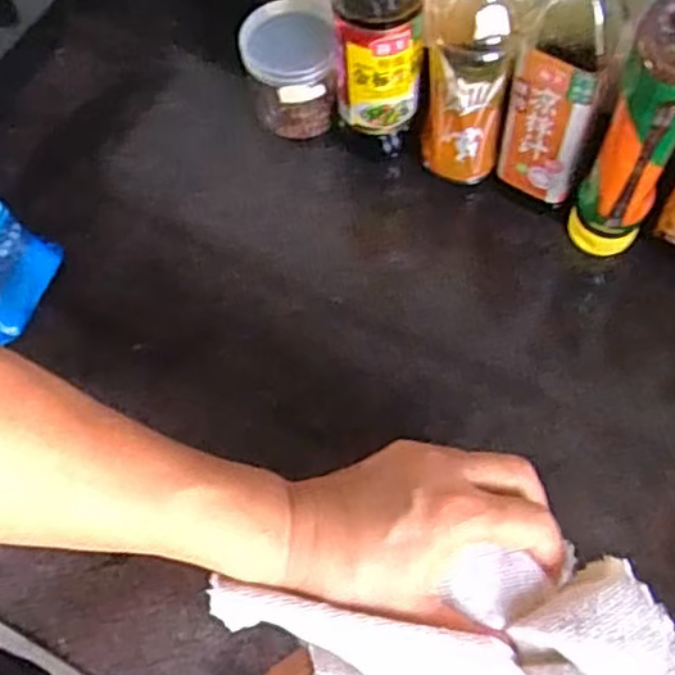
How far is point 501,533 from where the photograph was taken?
38.7 cm

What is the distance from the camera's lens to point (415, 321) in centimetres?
64.1

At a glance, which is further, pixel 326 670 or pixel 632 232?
pixel 632 232

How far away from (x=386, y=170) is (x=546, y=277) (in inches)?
6.63

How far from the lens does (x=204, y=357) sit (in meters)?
0.629

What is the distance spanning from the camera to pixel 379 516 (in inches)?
15.07

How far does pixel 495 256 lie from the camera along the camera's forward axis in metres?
0.663

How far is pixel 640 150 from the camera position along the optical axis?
1.707ft

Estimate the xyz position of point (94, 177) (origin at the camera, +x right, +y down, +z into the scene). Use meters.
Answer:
(-0.215, -0.141, 0.721)

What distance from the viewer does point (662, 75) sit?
1.526ft

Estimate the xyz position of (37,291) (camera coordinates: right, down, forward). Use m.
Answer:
(-0.242, -0.037, 0.660)

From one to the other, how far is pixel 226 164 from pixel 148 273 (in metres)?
0.125

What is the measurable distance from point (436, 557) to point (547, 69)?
13.20 inches

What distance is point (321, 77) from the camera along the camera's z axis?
65.8 cm

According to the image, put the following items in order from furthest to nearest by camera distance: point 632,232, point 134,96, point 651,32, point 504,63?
1. point 134,96
2. point 632,232
3. point 504,63
4. point 651,32

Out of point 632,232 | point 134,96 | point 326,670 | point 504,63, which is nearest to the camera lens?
point 326,670

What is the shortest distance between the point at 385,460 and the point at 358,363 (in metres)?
0.217

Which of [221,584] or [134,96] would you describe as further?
[134,96]

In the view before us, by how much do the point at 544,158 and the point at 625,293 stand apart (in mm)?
129

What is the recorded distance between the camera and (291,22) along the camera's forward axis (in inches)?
26.45

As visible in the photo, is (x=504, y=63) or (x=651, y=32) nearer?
(x=651, y=32)

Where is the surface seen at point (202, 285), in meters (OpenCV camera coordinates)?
(-0.110, -0.042, 0.665)

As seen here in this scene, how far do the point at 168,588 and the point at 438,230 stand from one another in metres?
0.350
